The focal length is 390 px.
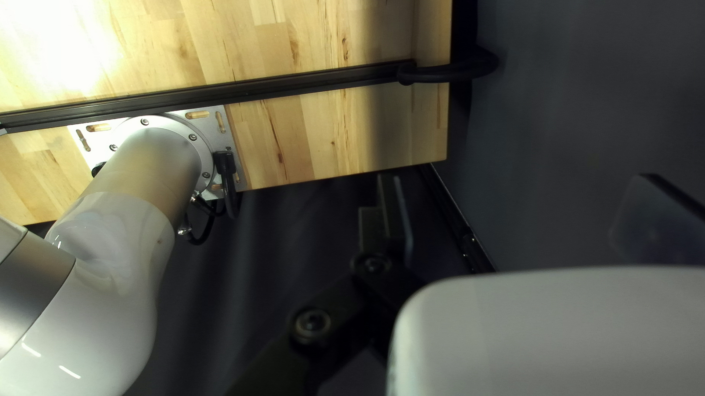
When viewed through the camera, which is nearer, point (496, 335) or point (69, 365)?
point (496, 335)

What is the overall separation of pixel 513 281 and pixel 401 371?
0.03 meters

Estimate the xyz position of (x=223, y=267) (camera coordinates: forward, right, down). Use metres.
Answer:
(0.714, -0.231, 0.133)

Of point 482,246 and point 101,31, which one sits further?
point 482,246

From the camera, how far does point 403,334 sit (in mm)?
71

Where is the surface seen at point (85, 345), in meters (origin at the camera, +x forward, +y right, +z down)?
(0.258, -0.175, 0.099)

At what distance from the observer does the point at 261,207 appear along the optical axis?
820 millimetres

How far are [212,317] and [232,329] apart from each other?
46mm

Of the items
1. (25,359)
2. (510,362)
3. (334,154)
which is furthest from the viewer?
(334,154)

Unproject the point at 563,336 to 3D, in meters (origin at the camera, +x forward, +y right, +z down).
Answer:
(0.066, 0.036, 0.024)

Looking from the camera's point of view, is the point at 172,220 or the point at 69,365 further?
the point at 172,220

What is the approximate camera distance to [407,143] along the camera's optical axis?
0.53 m

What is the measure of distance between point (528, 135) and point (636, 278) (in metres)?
0.43

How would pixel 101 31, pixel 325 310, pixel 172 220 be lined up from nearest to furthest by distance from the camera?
pixel 325 310, pixel 172 220, pixel 101 31

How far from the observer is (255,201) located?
83.5 centimetres

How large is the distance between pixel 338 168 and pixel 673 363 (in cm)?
49.2

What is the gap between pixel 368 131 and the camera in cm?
51.8

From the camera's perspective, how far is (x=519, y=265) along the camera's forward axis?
541 mm

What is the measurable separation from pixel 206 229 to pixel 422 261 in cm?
36.6

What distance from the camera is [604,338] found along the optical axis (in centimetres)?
6.5

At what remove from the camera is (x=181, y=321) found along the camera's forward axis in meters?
0.64

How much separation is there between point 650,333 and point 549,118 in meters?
0.41

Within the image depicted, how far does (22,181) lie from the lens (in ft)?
1.64
